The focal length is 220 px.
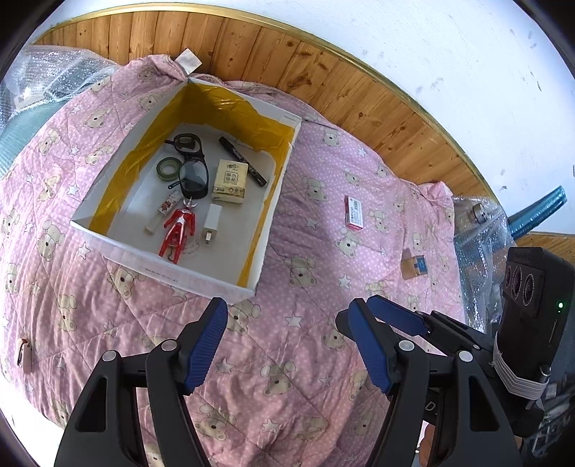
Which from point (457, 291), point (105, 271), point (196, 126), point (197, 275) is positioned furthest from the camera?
point (457, 291)

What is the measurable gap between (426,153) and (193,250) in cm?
63.7

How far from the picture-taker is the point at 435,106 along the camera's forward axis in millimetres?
377

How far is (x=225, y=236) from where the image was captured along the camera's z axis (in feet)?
1.11

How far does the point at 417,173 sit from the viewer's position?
1.924ft

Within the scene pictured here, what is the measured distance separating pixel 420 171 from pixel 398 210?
6.93 inches

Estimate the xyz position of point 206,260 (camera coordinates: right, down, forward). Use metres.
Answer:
(-0.120, 0.026, 0.314)

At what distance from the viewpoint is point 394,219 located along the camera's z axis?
1.750ft

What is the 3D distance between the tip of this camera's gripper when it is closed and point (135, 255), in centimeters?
16.8

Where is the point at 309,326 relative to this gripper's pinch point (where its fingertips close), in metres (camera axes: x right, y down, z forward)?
(0.037, 0.100, 0.212)

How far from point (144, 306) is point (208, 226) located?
5.94 inches

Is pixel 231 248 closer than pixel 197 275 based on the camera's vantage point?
No

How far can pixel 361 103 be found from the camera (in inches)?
17.16

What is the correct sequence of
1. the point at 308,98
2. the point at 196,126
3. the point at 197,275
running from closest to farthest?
1. the point at 197,275
2. the point at 196,126
3. the point at 308,98

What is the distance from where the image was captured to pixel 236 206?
0.36 meters

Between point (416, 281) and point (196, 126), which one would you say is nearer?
point (196, 126)

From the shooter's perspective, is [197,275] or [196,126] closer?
[197,275]

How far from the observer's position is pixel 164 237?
0.969ft

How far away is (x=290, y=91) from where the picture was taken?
0.45 meters

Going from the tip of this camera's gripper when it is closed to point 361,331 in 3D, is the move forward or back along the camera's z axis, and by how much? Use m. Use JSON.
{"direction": "back", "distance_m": 0.036}

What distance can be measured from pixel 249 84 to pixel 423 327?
0.56 m

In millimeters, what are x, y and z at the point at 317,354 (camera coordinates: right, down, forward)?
(50, 184, 331)

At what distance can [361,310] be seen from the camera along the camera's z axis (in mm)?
102

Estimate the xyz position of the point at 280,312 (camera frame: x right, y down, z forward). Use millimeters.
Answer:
(-12, 108, 334)

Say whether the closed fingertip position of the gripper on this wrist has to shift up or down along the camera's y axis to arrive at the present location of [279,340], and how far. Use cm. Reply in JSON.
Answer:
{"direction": "down", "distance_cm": 11.2}

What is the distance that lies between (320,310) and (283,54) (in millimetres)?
536

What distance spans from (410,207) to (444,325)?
52.9cm
